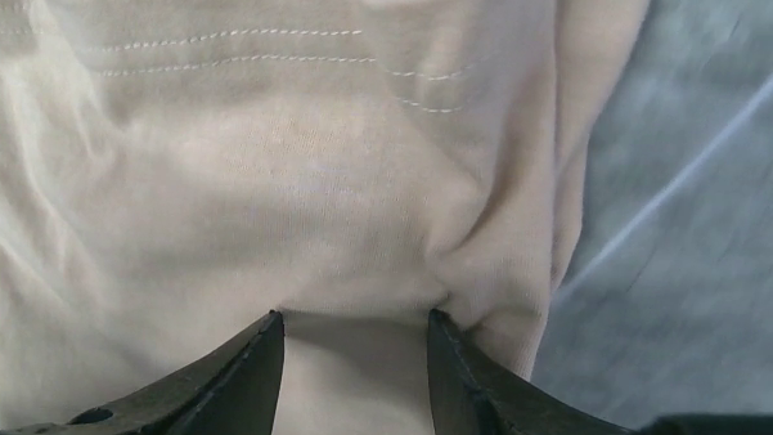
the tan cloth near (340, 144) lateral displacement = Left by 0.3 centimetres.
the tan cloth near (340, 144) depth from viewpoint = 13.5 centimetres.
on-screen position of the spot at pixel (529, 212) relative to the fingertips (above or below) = Above.
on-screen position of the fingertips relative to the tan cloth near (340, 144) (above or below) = Below.
